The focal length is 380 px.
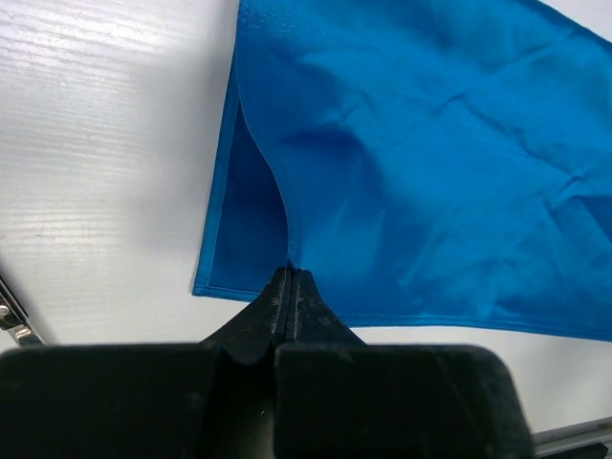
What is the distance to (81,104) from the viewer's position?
191mm

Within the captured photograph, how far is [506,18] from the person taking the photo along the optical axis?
0.240 meters

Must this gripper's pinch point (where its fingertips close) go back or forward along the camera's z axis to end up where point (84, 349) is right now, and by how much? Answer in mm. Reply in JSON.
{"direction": "back", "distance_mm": 115}

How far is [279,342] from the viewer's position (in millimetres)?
79

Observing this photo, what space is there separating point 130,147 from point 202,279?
0.093 m

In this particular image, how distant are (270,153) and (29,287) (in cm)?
16.1

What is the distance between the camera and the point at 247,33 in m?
0.202

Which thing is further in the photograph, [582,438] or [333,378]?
[582,438]

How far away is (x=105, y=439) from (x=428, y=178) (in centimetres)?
26.2

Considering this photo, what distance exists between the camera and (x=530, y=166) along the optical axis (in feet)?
0.957

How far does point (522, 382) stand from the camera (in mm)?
415

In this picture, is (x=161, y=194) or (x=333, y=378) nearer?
(x=333, y=378)

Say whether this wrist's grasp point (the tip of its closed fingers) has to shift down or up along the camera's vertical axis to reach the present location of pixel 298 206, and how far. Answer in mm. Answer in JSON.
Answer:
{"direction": "up", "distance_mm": 35}

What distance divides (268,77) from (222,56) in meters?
0.027

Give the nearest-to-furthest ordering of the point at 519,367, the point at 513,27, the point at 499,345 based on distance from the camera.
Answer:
the point at 513,27 → the point at 499,345 → the point at 519,367

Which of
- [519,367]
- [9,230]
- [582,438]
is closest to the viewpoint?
[9,230]

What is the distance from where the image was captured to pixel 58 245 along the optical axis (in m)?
0.212

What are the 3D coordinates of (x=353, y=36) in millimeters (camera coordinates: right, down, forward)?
(26, -117, 219)

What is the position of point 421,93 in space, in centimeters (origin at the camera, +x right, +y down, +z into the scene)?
(7.3, -9.2, 24.3)

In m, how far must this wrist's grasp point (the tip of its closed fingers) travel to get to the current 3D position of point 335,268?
0.111

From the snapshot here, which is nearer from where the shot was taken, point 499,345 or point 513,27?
point 513,27

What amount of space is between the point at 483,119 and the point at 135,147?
0.756ft

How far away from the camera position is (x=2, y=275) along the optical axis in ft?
0.681

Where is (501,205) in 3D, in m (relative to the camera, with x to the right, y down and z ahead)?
(0.153, -0.024, 0.296)

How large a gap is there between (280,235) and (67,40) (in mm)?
154

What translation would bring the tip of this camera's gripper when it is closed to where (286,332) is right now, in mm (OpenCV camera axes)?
(1, 6, -64)

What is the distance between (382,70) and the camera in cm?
23.0
